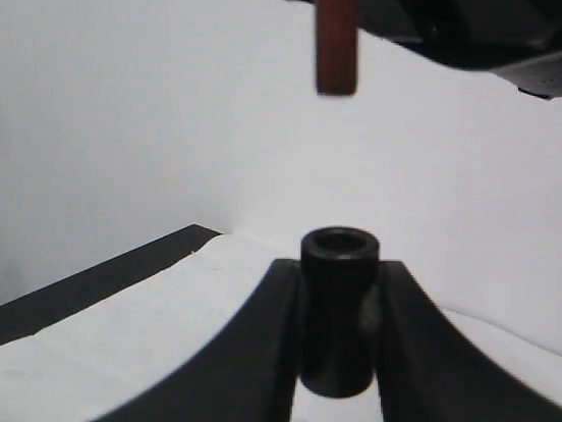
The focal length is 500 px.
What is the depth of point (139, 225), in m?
0.930
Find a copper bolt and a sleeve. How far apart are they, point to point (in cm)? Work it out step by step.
Copper bolt: at (337, 20), depth ≈ 9.7 cm
Sleeve: at (339, 312), depth ≈ 10.2 cm
Gap in the image plane ≈ 5.8 cm
Depth gap = 10.2 - 9.7 = 0.5 cm
Distance = √(gap in the image plane² + depth gap²) = √(5.8² + 0.5²) = 5.8 cm
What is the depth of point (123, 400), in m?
0.476
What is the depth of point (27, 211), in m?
1.056
